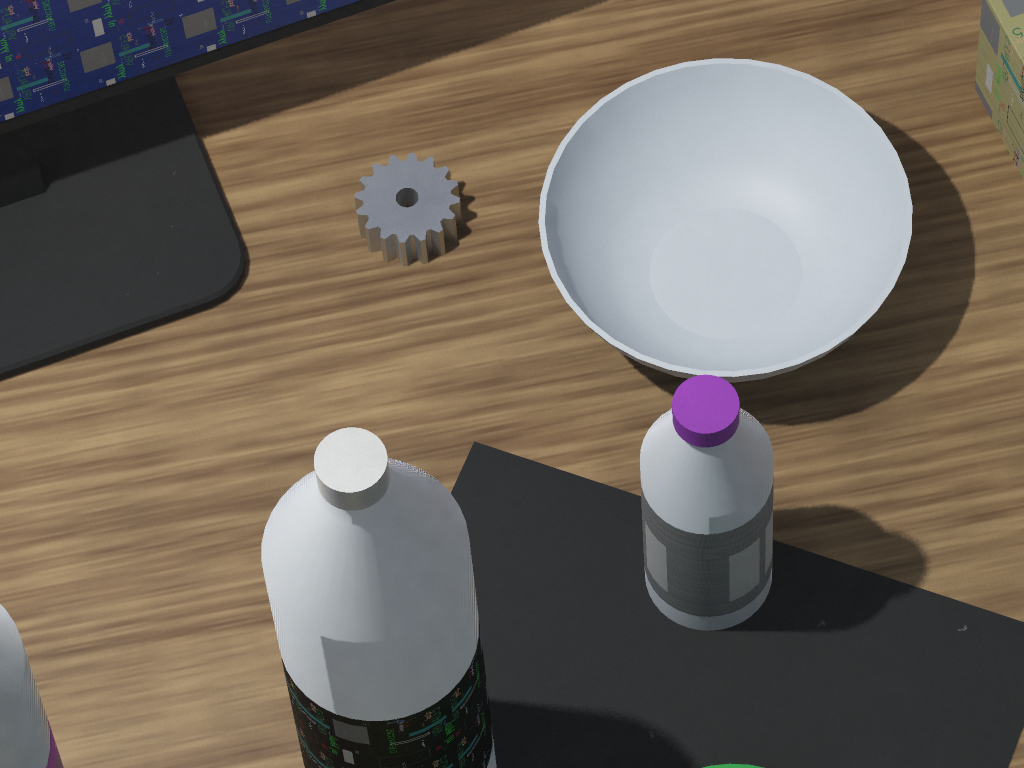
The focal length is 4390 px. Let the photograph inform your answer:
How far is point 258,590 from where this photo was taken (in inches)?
82.74

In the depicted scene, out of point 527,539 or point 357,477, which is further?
point 527,539

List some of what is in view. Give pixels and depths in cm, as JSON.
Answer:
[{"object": "bottle", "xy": [707, 507], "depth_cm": 197.5}]

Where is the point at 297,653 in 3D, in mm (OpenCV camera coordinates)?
(-91, 115, 1864)

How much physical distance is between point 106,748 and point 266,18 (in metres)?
0.363

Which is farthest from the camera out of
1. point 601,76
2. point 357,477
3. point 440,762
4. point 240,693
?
point 601,76

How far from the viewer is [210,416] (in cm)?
215.0

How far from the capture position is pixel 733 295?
2.165m

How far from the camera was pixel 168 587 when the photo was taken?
210.5 cm

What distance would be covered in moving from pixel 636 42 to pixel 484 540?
296mm

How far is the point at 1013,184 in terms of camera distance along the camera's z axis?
2194mm

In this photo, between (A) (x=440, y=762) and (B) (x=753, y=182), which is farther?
(B) (x=753, y=182)

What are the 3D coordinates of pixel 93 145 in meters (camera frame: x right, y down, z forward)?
(-0.212, -0.121, 2.219)

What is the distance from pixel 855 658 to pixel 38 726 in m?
0.416

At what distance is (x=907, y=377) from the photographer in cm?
214.2

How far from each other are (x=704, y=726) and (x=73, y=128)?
45.9 centimetres

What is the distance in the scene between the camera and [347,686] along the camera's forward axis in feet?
6.121

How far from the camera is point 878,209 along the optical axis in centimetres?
214.9
